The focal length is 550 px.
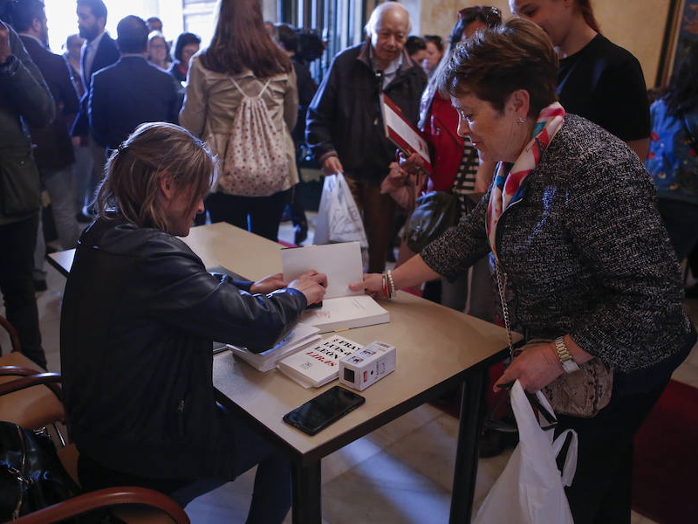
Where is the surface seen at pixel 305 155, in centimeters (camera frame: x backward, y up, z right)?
(-429, 84, -34)

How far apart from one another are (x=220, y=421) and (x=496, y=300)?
29.8 inches

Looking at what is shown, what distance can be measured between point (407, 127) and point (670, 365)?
4.26 feet

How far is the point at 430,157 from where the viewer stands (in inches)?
89.7

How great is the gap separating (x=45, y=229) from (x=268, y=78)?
289cm

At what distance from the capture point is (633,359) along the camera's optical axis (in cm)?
109

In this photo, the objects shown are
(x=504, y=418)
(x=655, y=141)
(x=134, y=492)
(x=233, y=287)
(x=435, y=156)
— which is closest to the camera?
(x=134, y=492)

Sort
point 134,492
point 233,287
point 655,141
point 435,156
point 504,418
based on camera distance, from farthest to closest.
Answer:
1. point 655,141
2. point 435,156
3. point 504,418
4. point 233,287
5. point 134,492

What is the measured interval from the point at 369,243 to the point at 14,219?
64.8 inches

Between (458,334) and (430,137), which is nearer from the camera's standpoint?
(458,334)

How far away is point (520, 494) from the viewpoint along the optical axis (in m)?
1.17

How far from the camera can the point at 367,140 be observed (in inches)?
109

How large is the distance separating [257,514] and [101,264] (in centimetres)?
86

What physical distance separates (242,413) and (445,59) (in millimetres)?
1093

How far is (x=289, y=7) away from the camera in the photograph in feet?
20.5

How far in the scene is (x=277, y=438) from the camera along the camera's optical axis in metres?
1.00

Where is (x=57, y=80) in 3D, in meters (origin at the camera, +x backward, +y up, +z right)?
(-3.05, 1.03, -1.65)

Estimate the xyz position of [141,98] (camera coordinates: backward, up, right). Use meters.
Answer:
(-2.90, 0.88, -1.11)

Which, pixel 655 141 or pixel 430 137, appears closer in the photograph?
pixel 430 137

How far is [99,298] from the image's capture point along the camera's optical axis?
103 cm

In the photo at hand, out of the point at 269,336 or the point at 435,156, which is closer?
the point at 269,336

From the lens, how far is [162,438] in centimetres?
107

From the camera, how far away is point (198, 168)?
114 cm
